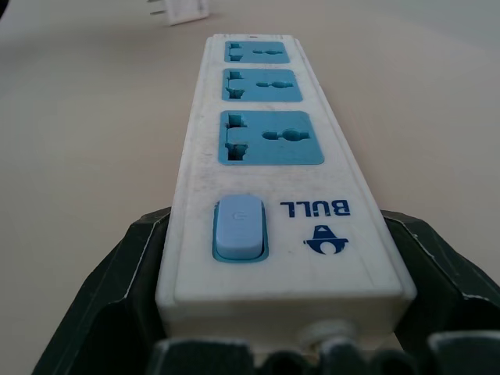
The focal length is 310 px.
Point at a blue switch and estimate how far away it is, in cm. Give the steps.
Position in the image: (240, 236)
Edges: (239, 194), (239, 262)
Size in the image = 262 - 194 = 68 px
True size ≈ 1.6 cm
Depth = focal length · true size / size in the image = 310 · 1.6 / 68 = 7.3 cm
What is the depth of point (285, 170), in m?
0.087
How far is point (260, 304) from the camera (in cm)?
6.2
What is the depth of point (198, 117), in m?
0.111
